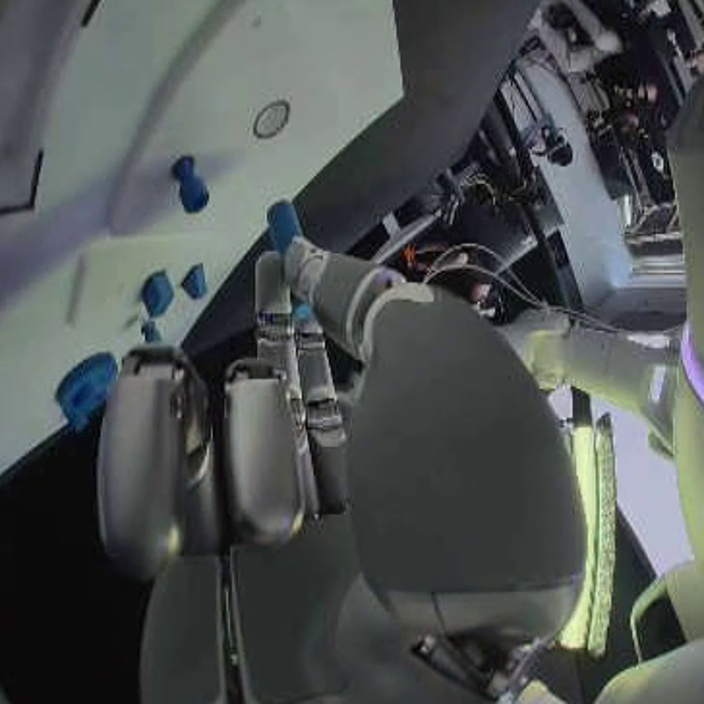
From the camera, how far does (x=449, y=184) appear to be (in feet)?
3.580

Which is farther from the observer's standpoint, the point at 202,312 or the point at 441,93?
the point at 202,312

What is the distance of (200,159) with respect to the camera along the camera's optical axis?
106 mm

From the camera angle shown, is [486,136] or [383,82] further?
[486,136]

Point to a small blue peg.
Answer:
(283, 225)

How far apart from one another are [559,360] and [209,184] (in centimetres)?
54.1

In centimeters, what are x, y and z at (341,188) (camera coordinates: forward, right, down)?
(28.9, -1.4, -15.6)

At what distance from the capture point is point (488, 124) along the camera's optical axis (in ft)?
1.356

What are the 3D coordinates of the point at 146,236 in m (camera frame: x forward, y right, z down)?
(0.118, -0.119, -0.053)

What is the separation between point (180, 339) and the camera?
0.304 m

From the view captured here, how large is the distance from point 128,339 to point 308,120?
0.203 metres

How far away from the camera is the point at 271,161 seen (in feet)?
0.504

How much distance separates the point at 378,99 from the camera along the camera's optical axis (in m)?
0.170

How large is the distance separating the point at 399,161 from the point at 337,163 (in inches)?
5.80

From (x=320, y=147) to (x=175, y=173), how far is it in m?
0.118

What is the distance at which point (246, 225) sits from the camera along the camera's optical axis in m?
0.204

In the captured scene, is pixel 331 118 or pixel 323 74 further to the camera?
pixel 331 118

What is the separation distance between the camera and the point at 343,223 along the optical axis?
0.416 meters
